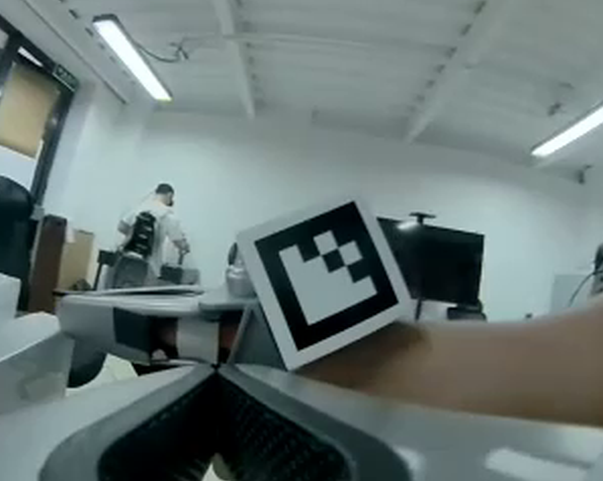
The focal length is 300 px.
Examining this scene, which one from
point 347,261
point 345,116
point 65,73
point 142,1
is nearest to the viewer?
point 347,261

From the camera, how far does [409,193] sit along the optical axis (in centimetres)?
327.5

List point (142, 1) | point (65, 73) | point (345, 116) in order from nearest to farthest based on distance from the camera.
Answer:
point (142, 1)
point (65, 73)
point (345, 116)

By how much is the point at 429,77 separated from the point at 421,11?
75.4 cm

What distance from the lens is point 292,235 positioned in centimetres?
13.8

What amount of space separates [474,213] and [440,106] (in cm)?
128.8

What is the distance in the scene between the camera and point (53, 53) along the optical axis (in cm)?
195.1

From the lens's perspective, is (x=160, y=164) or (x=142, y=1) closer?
(x=142, y=1)

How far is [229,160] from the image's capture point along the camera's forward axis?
318.4 cm

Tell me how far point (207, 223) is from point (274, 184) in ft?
2.689

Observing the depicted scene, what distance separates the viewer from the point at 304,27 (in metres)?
2.069

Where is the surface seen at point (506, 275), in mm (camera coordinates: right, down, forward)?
(2242, 393, 3197)

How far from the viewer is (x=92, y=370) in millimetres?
947

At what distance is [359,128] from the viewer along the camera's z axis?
3323 mm

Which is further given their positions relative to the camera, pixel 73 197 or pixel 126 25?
pixel 73 197

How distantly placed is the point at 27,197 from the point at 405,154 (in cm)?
338.7

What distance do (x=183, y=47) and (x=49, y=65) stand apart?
1.470 metres

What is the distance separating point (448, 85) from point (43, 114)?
3.657 m

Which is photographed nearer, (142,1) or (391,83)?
(142,1)

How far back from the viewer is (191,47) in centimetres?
211.1

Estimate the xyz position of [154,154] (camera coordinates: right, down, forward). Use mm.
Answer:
(-1634, -985, 3102)

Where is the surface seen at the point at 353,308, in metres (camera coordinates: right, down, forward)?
(0.023, 0.029, 0.135)

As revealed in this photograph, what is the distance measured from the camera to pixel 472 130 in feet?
10.361
